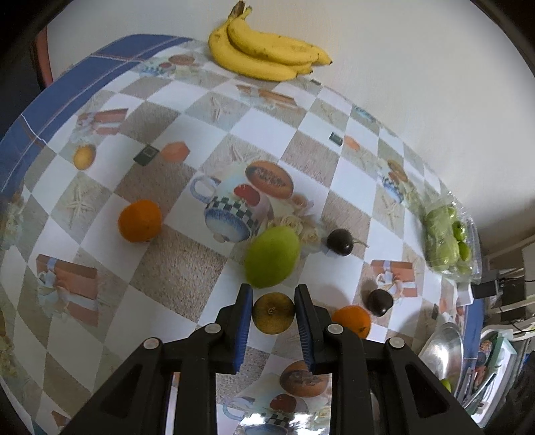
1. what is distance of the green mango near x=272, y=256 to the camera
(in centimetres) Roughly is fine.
I'd estimate 15 cm.
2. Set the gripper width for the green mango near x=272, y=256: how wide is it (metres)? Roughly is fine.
Roughly 0.05 m.
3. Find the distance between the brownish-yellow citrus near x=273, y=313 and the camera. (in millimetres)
It's 112 mm away.
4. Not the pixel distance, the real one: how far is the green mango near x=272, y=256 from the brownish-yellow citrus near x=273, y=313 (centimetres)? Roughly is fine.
They're about 5 cm apart.
